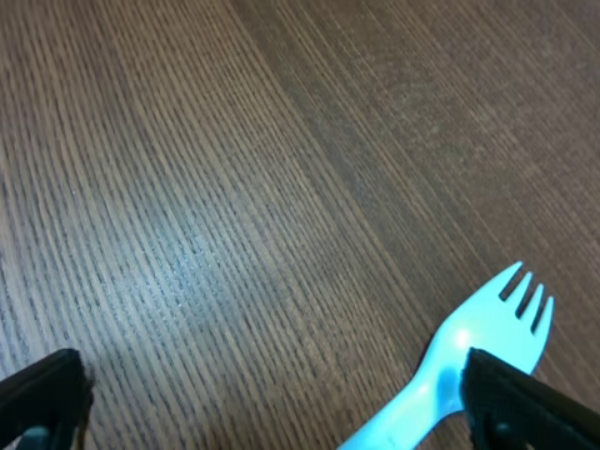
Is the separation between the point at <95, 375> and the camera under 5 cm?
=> no
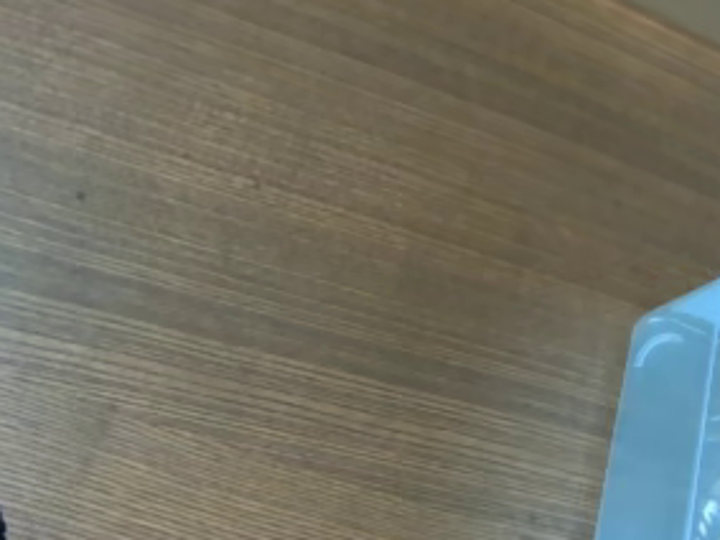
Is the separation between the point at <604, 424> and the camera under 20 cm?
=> no
